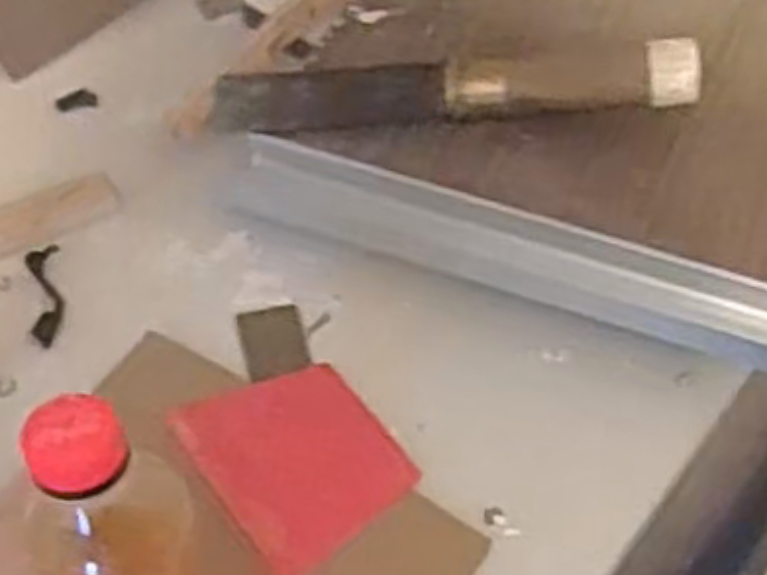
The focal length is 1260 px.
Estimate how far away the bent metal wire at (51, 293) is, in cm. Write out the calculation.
Edges: (42, 248), (50, 348)
True size ~ 5.1 cm
Apparent size = sqrt((50 - 42)**2 + (348 - 248)**2) = 100 px
Depth = focal length * true size / apparent size = 1260 * 5.1 / 100 = 64.3 cm
